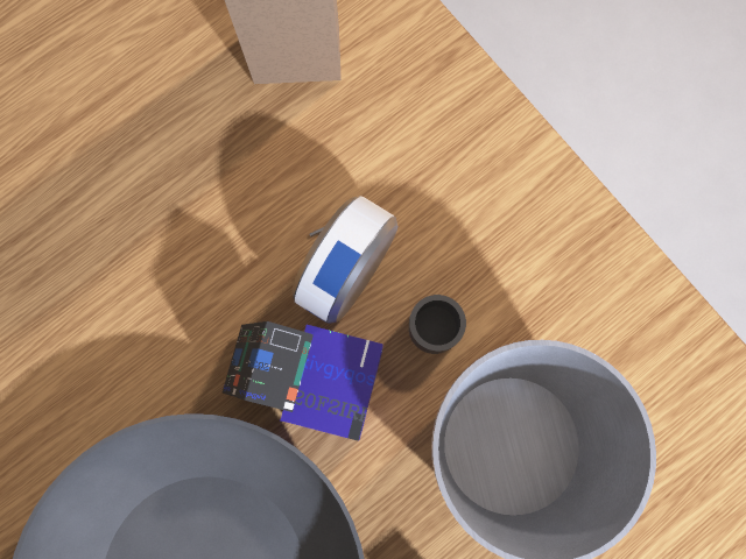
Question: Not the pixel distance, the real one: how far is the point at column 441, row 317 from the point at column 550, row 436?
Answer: 11.3 centimetres

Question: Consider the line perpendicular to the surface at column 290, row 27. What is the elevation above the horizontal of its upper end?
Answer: 0 deg

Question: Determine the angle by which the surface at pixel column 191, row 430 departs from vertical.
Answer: 34 deg

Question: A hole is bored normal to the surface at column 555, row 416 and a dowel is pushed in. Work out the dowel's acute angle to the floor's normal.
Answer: 0 deg

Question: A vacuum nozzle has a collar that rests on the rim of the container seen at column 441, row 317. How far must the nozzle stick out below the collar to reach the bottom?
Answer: 2.7 centimetres

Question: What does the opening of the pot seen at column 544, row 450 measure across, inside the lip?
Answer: 11.9 centimetres

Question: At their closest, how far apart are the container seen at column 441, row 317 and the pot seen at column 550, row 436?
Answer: 2.4 centimetres

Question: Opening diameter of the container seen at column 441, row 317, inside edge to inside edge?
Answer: 3.1 centimetres

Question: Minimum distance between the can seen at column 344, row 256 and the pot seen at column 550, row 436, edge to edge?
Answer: 8.6 centimetres

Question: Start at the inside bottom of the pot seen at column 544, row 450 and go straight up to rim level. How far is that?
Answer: 10.9 centimetres

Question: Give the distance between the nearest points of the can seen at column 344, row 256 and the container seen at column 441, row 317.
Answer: 3.8 centimetres

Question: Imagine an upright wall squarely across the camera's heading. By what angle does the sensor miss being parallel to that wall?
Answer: 80 deg

